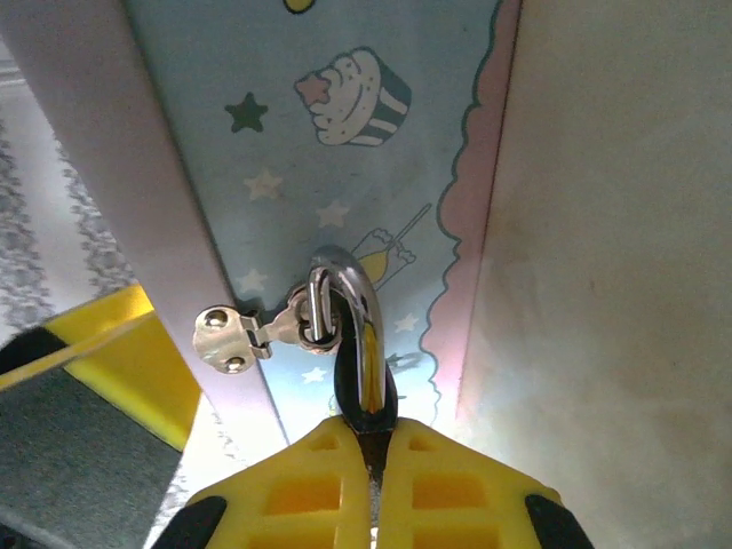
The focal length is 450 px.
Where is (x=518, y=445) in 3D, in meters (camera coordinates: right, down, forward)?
(0.039, 0.042, 0.114)

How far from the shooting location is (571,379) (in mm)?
83

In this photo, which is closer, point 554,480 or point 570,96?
point 570,96

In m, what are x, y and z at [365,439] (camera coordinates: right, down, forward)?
(0.000, 0.029, 0.082)

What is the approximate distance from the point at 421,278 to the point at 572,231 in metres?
0.051

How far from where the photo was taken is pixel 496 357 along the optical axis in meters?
0.115

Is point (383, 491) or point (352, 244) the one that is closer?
point (383, 491)

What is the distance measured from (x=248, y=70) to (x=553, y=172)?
0.052 m

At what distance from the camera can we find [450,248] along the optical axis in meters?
0.115

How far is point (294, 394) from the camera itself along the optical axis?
125 millimetres

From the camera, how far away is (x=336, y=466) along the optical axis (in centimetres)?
7.2

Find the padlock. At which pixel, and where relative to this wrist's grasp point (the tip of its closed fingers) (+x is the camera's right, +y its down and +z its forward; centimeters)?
(368, 343), offset (0.0, -2.2, 0.1)

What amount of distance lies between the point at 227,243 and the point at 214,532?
0.056 m

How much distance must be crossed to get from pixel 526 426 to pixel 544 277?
4.2 cm

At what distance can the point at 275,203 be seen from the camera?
3.68 inches

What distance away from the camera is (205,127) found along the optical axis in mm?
76

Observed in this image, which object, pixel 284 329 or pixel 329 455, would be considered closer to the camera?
pixel 329 455

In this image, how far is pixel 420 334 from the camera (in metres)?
0.132
